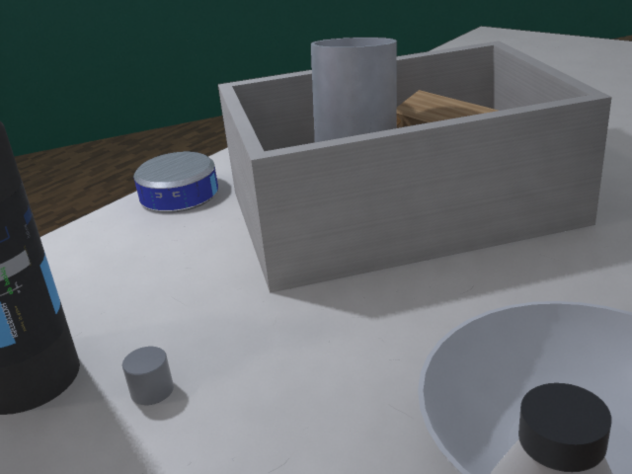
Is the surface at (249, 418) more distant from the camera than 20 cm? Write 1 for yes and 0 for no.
1
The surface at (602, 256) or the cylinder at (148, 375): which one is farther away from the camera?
surface at (602, 256)
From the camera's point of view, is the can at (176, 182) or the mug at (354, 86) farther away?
can
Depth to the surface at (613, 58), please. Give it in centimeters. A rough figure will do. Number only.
105
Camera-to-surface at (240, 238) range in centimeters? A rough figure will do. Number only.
67
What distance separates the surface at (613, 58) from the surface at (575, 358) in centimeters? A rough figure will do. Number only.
73
